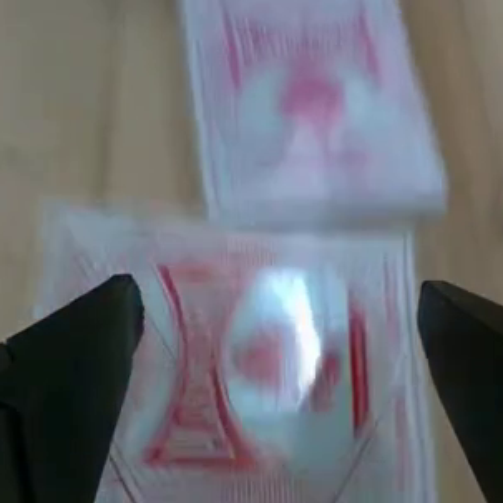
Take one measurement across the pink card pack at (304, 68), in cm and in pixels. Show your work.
Physical size ≈ 6.6 cm
Edge pixels: (191, 83), (409, 56)
Apparent size = √((409 − 191)² + (83 − 56)²) = 220 px
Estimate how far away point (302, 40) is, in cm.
15.7
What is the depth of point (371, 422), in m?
0.121
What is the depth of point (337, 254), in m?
0.134
